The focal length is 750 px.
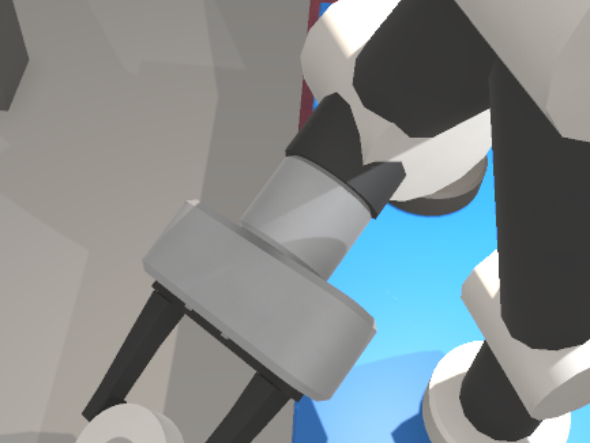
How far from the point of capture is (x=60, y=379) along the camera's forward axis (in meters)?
1.357

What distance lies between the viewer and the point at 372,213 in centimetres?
44.7

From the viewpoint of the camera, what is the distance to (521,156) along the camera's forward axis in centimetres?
30.5

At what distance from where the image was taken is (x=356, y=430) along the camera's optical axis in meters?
0.628

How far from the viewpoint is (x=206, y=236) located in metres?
0.445

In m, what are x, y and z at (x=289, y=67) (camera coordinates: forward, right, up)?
(1.907, -0.013, 0.388)

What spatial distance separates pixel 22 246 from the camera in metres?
1.528

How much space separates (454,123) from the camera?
14.97 inches

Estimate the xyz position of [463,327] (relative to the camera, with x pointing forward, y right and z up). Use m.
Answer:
(0.695, 0.156, -0.098)

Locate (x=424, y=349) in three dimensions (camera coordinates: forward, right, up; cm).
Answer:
(67.8, 11.7, -11.6)

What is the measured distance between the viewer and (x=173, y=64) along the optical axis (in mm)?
1886

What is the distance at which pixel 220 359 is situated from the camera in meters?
1.401
